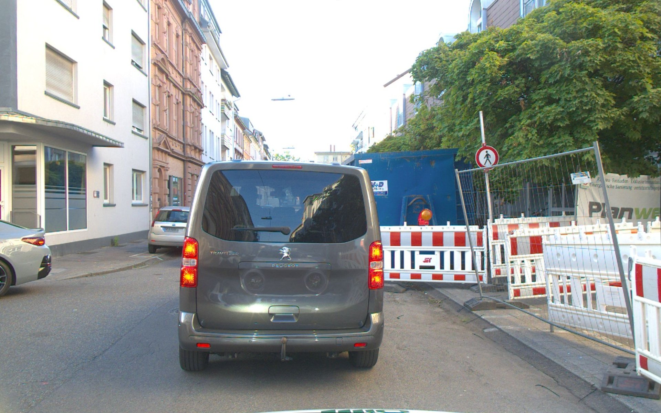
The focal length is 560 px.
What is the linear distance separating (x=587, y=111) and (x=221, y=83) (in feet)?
143

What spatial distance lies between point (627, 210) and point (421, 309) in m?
4.54

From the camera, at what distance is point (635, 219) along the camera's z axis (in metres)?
10.2

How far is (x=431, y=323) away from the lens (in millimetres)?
7420

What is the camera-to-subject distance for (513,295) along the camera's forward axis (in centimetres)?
817

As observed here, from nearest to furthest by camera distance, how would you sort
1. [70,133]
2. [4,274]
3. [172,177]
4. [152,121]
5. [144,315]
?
[144,315]
[4,274]
[70,133]
[152,121]
[172,177]

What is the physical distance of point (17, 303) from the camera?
874 cm

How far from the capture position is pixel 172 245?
56.1 feet

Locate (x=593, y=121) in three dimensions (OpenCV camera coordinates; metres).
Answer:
(4.06, -1.23, 8.78)

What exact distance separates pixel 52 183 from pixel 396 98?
46.7 m

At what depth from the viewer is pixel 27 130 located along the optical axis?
14.1 m

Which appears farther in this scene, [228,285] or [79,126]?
[79,126]

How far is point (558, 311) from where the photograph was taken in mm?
6484

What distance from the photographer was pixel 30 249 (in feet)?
30.5

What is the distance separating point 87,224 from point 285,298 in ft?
50.3

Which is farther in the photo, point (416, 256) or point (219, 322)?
point (416, 256)

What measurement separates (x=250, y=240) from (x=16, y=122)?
36.0ft

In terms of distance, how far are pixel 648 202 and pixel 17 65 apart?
1442 centimetres

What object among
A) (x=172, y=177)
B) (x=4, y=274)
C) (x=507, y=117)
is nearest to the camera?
(x=4, y=274)

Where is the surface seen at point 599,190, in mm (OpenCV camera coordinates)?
(4613, -209, 9741)

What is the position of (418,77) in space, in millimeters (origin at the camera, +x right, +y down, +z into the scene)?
(1805, -2606, 12147)

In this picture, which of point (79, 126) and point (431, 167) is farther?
point (79, 126)

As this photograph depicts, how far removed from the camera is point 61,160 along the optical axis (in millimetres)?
18818
